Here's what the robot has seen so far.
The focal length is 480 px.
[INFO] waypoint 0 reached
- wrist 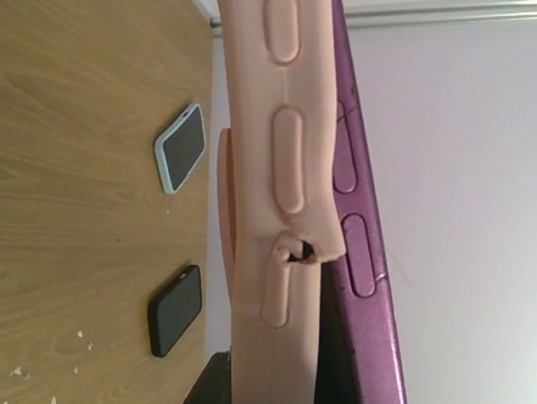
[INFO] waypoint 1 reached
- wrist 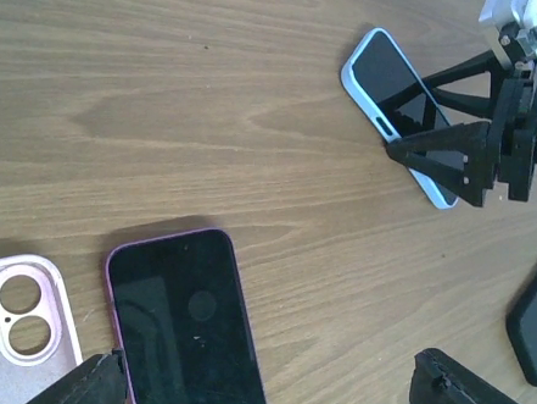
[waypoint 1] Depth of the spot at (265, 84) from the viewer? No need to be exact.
Approx. 31 centimeters.
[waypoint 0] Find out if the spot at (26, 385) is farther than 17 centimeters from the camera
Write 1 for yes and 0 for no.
1
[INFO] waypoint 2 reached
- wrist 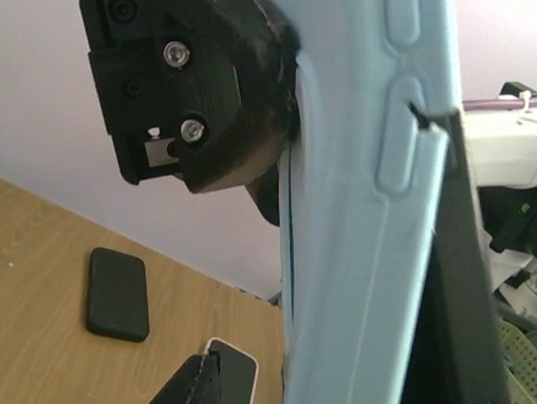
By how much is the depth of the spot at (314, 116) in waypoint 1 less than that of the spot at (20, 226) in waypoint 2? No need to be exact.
29 centimeters.
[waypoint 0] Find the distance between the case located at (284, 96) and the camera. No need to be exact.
Approx. 5 centimeters.
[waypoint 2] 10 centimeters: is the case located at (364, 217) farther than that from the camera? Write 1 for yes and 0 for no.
0
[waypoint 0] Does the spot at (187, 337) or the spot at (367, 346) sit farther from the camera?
The spot at (187, 337).
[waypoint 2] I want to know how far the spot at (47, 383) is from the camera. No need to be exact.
Approx. 46 centimeters.
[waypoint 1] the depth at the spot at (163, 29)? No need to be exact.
Approx. 27 centimeters.
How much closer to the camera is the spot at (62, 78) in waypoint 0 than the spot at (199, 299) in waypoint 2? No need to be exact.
29 centimeters.
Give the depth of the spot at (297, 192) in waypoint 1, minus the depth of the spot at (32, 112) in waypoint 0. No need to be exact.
-5 centimeters.
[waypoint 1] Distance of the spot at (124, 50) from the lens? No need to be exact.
Approx. 25 centimeters.
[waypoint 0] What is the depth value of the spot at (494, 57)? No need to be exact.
Approx. 76 centimeters.
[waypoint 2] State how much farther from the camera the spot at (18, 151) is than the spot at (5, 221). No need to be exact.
Approx. 11 centimeters.
